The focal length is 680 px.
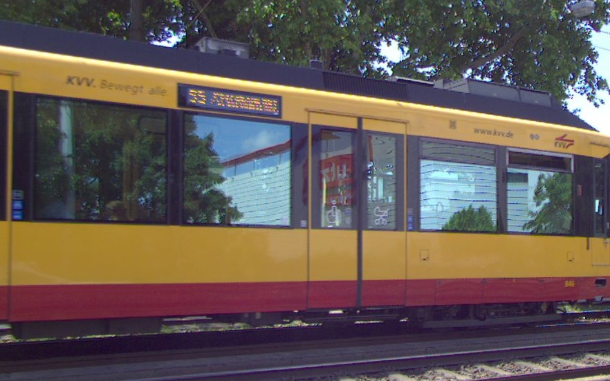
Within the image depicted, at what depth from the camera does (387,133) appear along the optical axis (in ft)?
31.8

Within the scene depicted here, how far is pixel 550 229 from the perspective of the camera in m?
10.8

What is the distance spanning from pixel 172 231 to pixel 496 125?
528 cm

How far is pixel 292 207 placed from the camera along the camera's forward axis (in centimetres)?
1159

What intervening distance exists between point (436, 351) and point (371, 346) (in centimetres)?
88

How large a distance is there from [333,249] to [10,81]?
422 cm

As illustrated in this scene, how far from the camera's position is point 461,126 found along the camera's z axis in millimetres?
10265

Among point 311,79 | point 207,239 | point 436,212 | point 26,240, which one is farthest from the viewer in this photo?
point 436,212

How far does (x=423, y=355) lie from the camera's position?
8.50 m

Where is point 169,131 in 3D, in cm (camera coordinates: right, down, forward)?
(-203, -85, 1057)

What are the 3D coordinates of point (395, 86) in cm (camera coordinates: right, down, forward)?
(132, -145, 992)

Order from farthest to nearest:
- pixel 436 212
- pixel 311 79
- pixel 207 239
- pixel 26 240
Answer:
pixel 436 212
pixel 311 79
pixel 207 239
pixel 26 240

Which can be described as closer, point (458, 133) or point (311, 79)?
point (311, 79)

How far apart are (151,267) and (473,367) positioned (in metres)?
4.04

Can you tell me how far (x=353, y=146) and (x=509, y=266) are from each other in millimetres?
3375

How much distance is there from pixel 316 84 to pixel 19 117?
159 inches

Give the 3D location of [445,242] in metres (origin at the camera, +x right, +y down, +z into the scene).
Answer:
(2.08, 0.73, 9.90)

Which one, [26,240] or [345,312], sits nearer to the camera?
[26,240]

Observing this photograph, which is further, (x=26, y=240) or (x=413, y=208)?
(x=413, y=208)

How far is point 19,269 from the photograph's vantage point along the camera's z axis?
7.46 metres

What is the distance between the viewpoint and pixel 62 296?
7646 mm

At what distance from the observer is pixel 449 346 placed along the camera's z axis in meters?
9.28

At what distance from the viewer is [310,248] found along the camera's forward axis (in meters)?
8.94
